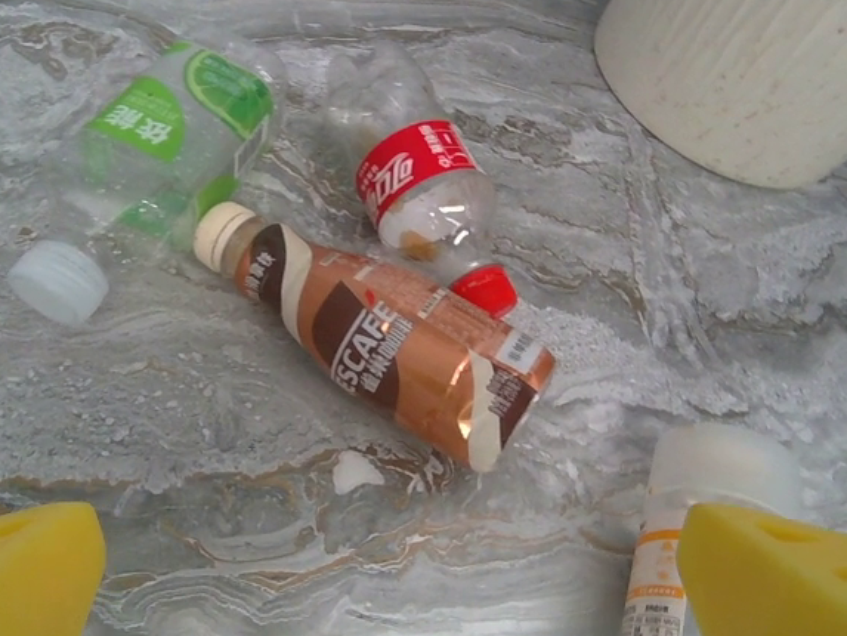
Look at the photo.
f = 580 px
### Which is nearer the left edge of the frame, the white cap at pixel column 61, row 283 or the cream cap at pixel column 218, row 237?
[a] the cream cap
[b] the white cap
[b] the white cap

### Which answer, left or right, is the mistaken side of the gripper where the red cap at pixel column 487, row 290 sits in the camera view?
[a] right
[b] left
[b] left

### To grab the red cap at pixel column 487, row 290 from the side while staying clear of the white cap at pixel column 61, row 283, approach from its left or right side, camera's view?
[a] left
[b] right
[b] right

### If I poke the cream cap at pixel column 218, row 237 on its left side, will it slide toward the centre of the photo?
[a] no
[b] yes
[b] yes

